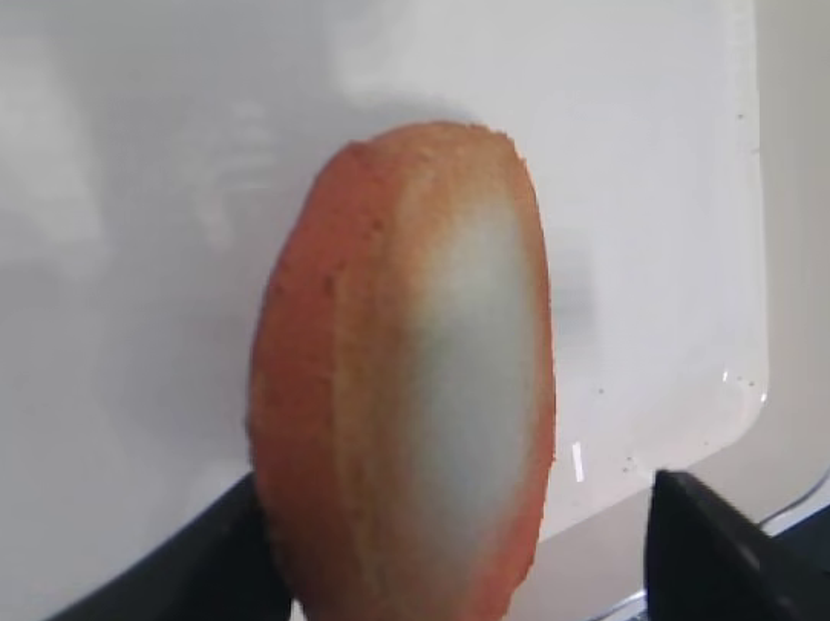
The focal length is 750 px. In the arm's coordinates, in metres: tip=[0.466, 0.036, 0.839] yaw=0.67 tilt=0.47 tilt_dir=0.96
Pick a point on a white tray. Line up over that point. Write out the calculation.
White tray: pixel (156, 130)
Going straight down, the gripper lands at: (473, 498)
Error right in the picture ≈ -0.038 m
Error up in the picture ≈ 0.058 m
Picture right, in the arm's axes = (cos(yaw), sin(yaw)) = (cos(0.67), sin(0.67)) = (0.784, 0.621)
Picture up, in the arm's axes = (-sin(yaw), cos(yaw)) = (-0.621, 0.784)
Move = error right · picture right + error up · picture up = -0.038 · (0.784, 0.621) + 0.058 · (-0.621, 0.784) = (-0.066, 0.022) m
New position = tip + move = (0.466, 0.036) + (-0.066, 0.022) = (0.400, 0.058) m
Length of the move = √((-0.066)² + 0.022²) = 0.070 m
Lined up before the move (within 0.02 m)? 0.070 ≥ 0.02, so no
